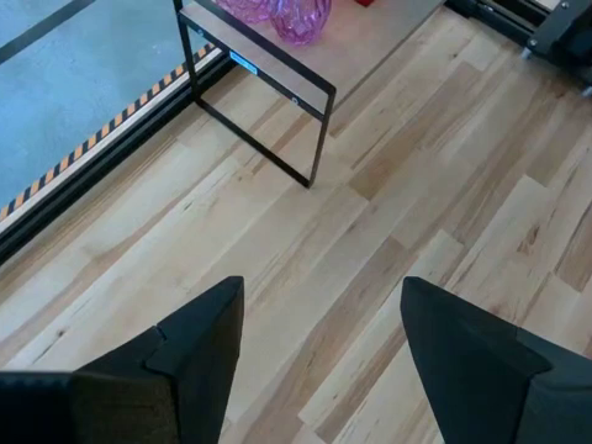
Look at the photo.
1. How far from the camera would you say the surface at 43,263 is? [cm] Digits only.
45.7
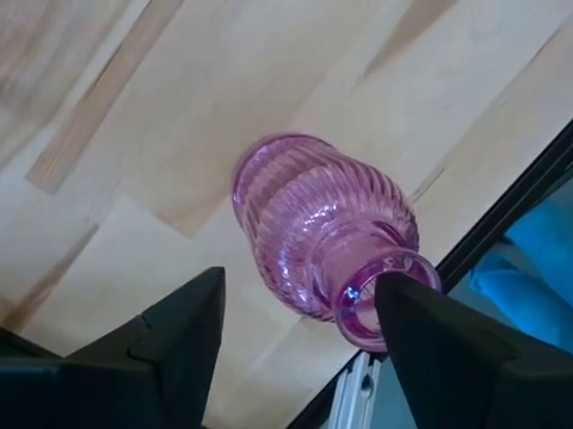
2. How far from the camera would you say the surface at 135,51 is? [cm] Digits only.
18.5
